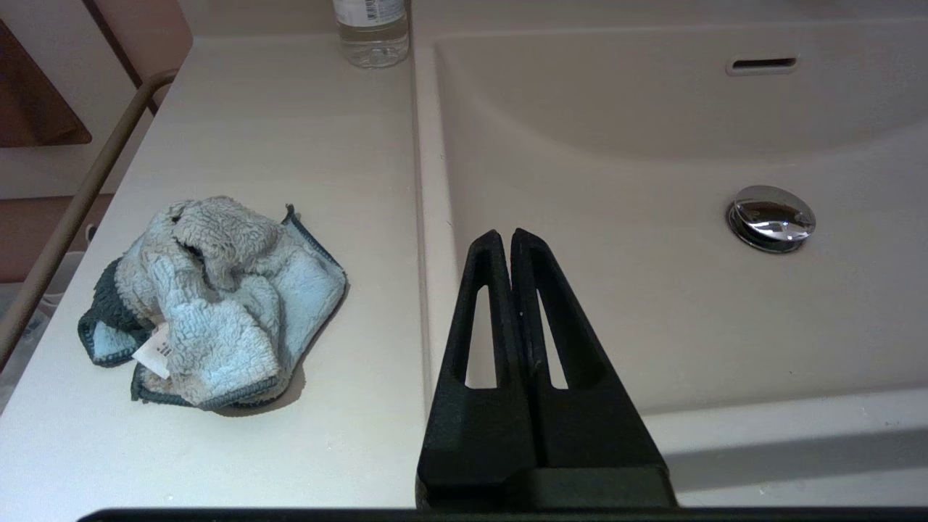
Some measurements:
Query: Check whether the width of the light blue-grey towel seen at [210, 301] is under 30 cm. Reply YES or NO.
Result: YES
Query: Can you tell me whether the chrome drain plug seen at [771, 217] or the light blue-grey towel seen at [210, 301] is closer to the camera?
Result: the light blue-grey towel
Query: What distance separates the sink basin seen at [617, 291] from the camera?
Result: 33.8 cm
